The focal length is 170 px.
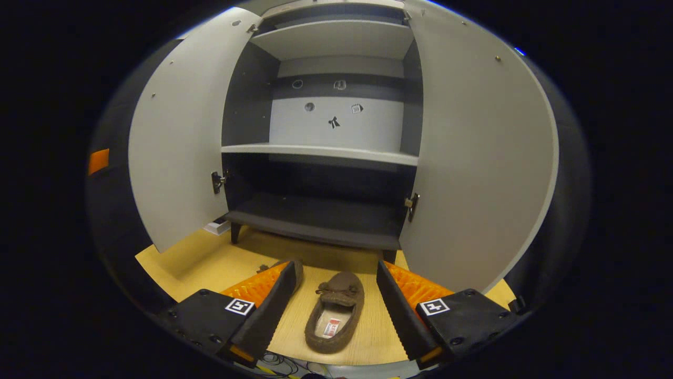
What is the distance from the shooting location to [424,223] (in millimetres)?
251

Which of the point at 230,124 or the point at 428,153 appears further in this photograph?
the point at 230,124

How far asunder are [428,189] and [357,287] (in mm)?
243

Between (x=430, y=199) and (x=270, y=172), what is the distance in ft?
1.82

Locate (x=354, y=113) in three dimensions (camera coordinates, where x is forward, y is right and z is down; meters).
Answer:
(0.533, 0.061, -0.320)

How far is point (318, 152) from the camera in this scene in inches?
12.87

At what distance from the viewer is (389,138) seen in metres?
0.55

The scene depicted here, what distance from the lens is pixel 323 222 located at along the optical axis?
416 mm

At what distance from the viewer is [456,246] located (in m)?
0.15

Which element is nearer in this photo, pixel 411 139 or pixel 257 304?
pixel 257 304

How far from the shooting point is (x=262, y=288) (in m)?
0.09

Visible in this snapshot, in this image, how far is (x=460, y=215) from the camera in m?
0.16

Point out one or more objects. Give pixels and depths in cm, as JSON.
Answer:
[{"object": "floor", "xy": [210, 263], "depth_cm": 32.5}]

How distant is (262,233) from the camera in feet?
1.66

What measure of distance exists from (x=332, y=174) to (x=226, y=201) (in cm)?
36.4

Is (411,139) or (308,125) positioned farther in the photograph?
(308,125)

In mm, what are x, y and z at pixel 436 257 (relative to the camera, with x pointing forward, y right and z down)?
(195, 142, 103)

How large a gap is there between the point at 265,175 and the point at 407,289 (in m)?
0.60
